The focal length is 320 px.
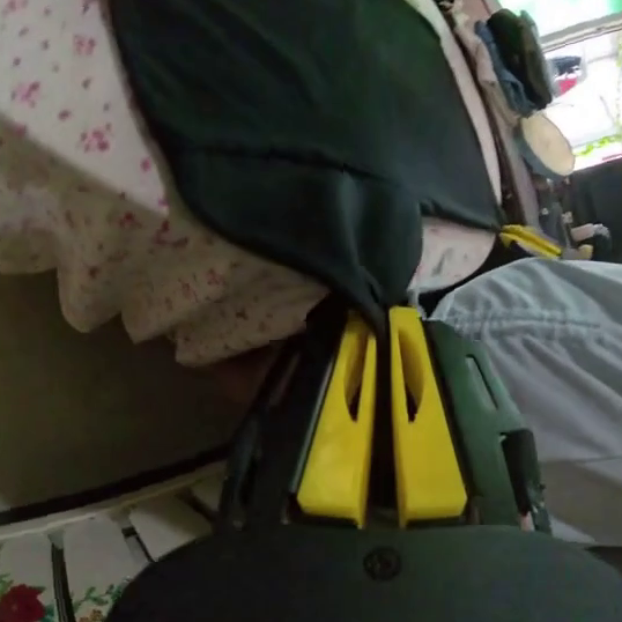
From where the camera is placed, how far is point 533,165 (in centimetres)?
109.5

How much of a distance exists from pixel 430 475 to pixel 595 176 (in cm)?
170.1

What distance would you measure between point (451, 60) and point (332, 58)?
73.0cm

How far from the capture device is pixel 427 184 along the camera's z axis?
16.76 inches

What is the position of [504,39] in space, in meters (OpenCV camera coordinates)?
(0.647, -1.020, 0.796)

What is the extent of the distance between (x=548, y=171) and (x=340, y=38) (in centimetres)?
126.5

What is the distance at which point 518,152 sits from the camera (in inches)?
41.88

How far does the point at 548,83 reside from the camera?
2.713 feet

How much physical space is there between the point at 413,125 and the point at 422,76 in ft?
0.64

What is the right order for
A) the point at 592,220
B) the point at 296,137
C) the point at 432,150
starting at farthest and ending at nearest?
the point at 592,220
the point at 432,150
the point at 296,137

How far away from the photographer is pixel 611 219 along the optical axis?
3.151ft

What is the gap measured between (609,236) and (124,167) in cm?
154.8

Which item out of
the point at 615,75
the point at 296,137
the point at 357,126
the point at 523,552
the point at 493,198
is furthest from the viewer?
the point at 615,75

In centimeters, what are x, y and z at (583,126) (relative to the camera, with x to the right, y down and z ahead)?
(330.1, -241.8, 271.9)

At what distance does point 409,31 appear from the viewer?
531 mm

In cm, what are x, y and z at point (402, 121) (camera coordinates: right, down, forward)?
(12.1, -27.4, 40.9)

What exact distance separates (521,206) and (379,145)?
2.592 feet

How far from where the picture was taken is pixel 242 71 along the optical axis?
0.24m

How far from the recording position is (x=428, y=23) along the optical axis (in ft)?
2.12

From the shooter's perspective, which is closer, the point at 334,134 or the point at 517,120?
the point at 334,134

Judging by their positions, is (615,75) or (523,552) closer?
(523,552)

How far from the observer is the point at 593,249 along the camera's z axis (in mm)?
969

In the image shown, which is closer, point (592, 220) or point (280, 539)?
point (280, 539)
